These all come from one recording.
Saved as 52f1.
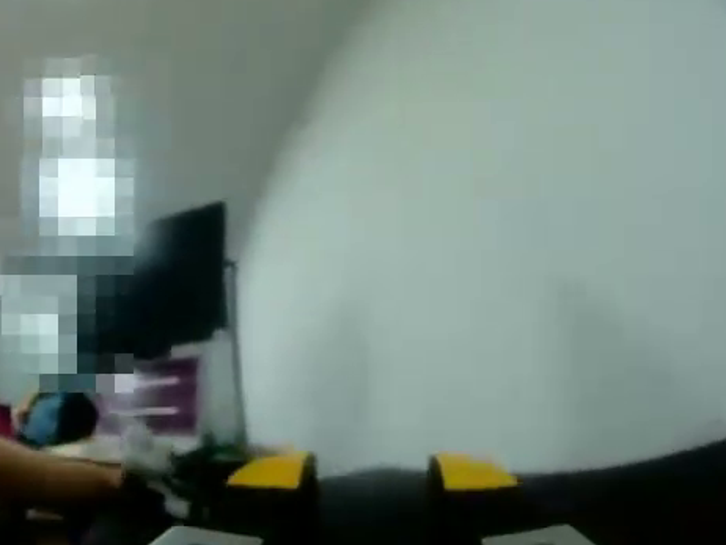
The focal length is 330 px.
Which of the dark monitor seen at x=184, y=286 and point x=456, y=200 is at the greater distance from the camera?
dark monitor seen at x=184, y=286
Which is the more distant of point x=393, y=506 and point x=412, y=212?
point x=412, y=212
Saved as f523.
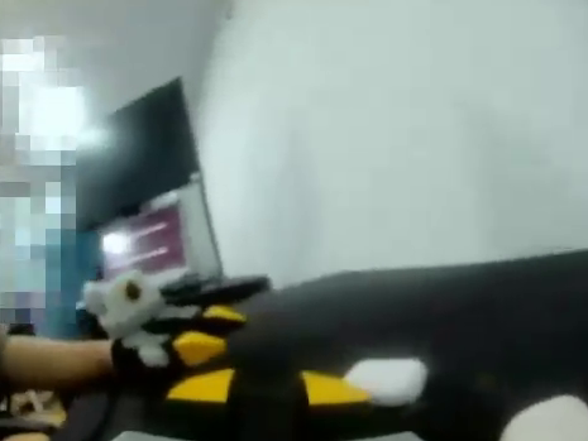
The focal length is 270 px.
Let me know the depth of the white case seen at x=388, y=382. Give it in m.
0.138
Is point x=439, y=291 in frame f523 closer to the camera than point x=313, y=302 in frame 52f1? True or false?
true
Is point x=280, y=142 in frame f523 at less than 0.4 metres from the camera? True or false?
false
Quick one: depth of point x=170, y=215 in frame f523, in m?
0.825
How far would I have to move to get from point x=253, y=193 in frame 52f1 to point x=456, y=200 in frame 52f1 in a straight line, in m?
1.743
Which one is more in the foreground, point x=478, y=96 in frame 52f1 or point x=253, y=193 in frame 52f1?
point x=478, y=96 in frame 52f1
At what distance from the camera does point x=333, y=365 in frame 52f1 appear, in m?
1.084
